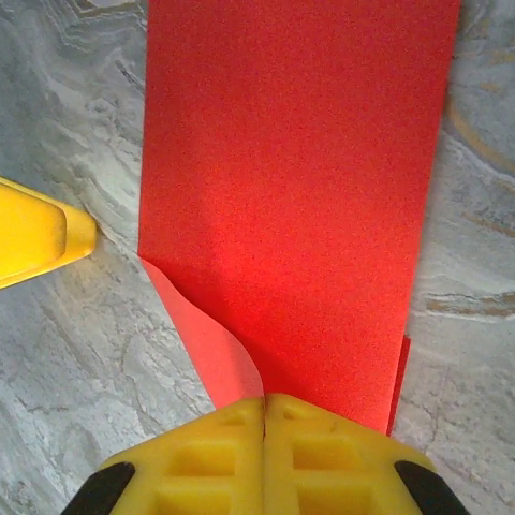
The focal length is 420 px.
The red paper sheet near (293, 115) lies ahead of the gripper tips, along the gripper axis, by 4.9 cm.
